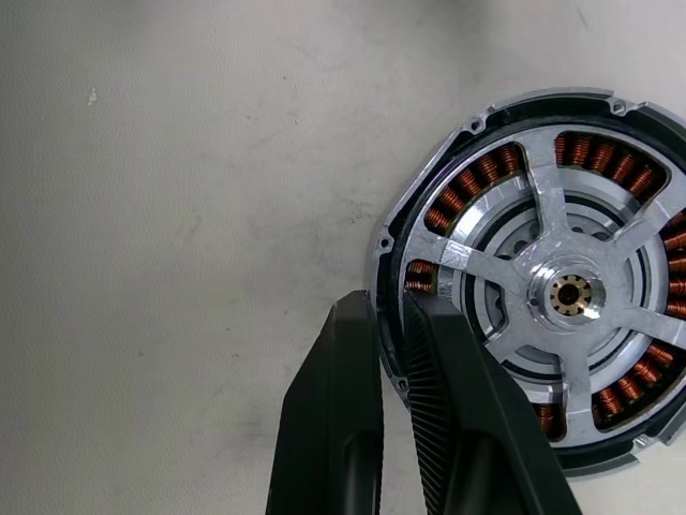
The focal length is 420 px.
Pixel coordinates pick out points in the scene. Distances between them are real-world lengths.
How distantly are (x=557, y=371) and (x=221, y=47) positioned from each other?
0.449ft

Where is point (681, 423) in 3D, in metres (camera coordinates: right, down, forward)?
(0.087, 0.042, 0.105)

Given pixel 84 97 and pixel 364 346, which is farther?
pixel 84 97

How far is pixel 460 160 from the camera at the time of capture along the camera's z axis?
4.60 inches

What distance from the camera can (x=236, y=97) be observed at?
12.6 cm

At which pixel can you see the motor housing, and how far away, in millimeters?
(429, 204), 117 millimeters

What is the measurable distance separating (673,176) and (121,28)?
157 mm

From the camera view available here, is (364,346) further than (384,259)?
No

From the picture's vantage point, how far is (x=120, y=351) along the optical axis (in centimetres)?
12.0

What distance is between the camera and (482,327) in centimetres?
11.0

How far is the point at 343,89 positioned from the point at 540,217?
6.8 centimetres

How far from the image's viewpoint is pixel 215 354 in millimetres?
123

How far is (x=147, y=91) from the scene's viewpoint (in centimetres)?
12.4

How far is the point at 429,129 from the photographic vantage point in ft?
0.43

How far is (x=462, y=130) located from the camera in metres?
0.12

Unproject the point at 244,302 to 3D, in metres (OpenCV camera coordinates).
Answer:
(-0.027, 0.013, 0.125)

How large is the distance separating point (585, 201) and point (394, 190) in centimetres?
5.2
